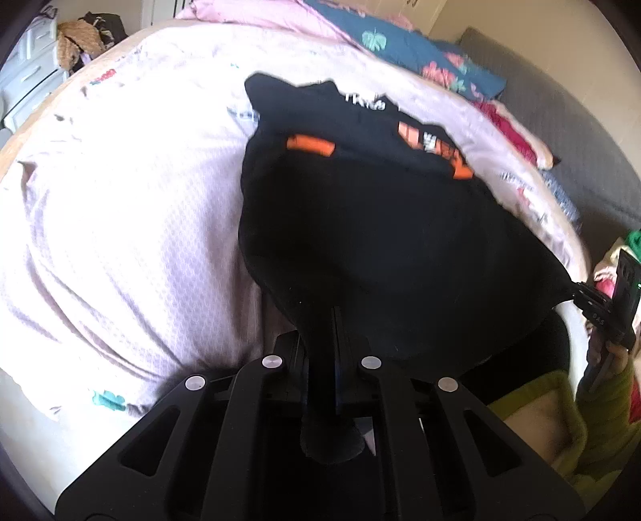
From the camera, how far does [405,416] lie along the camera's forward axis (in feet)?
0.173

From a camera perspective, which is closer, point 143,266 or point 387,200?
point 143,266

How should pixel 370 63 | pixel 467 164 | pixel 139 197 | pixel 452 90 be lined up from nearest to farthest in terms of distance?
pixel 139 197, pixel 467 164, pixel 370 63, pixel 452 90

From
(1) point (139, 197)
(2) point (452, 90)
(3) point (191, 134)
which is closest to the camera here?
(1) point (139, 197)

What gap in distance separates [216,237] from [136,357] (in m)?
0.103

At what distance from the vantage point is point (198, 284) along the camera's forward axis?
0.148 meters

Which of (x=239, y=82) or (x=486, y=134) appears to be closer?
(x=239, y=82)

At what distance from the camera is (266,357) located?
0.080 metres

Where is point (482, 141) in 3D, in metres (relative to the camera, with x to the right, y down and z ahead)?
(0.487, -0.342, 0.567)

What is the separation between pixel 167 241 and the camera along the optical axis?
15.2 cm

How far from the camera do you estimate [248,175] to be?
19.4 cm

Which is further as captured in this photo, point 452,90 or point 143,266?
point 452,90

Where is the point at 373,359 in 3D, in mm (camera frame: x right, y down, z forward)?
(18, 36, 79)

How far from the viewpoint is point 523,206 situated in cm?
43.0

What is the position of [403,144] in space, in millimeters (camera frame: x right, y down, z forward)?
(121, -161, 318)

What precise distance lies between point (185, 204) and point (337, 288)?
0.428ft

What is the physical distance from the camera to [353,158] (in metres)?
0.263

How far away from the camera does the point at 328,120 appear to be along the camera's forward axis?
286mm

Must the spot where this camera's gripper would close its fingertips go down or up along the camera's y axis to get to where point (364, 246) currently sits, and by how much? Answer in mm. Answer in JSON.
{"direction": "up", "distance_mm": 41}

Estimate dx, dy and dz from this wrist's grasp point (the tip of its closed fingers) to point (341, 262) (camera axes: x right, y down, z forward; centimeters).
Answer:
(1.5, -3.0, 3.8)

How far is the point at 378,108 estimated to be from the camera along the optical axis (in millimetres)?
387

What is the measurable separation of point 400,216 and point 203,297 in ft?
0.592

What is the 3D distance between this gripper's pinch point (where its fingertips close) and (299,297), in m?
0.017

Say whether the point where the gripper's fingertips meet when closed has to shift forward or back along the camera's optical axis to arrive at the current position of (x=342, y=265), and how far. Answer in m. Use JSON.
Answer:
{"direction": "forward", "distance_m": 0.037}

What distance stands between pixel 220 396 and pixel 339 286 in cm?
10.5

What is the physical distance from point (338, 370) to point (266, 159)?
0.610 ft

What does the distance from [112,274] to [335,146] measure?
0.819 ft
